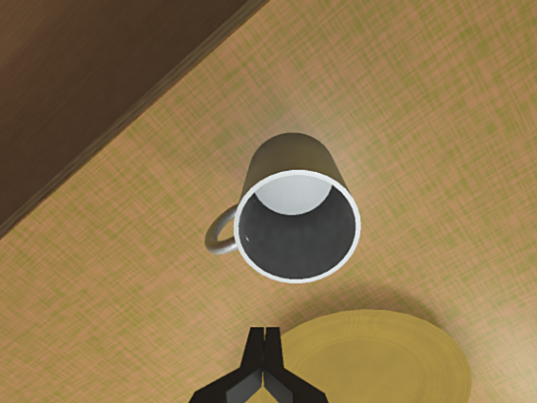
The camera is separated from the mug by 33.2 cm.
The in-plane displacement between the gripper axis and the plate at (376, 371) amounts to 11.8 cm to the right and 24.6 cm down.
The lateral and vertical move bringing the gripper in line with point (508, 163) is 21.0 cm to the right and 1.0 cm up.
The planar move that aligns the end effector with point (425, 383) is 17.8 cm to the right and 26.4 cm down.
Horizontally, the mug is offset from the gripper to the right.
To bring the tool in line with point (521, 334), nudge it right.
